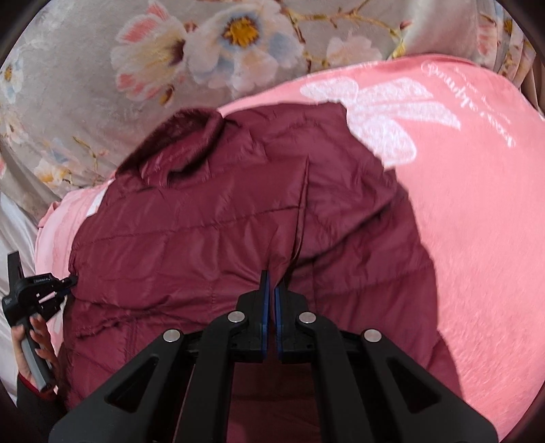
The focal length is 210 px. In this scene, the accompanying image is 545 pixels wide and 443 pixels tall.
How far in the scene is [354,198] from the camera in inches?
5.58

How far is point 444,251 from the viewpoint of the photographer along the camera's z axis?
0.372ft

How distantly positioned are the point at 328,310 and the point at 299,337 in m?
0.049

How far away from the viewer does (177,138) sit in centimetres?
32.5

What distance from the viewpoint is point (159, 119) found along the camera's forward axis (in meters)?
0.379

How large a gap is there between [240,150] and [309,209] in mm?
109

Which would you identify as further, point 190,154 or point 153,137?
point 153,137

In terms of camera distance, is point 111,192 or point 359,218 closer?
point 359,218

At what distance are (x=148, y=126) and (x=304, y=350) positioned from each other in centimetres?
51.4

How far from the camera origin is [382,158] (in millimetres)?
182

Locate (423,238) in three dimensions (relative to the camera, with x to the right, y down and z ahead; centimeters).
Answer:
(11.3, 1.3, 12.6)

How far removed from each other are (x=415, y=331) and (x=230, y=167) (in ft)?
0.675

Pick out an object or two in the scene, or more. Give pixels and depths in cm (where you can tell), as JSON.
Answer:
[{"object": "grey floral bedspread", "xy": [85, 102]}, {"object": "jacket", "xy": [204, 222], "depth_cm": 16.8}, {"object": "pink blanket", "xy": [460, 204]}]

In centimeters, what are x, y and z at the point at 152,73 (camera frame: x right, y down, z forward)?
(-22.8, -28.1, 27.7)

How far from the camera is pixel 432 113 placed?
19.7 cm

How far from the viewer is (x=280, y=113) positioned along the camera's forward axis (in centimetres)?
23.9

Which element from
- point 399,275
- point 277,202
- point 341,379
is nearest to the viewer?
point 341,379

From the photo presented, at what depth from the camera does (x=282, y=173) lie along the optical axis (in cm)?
16.7
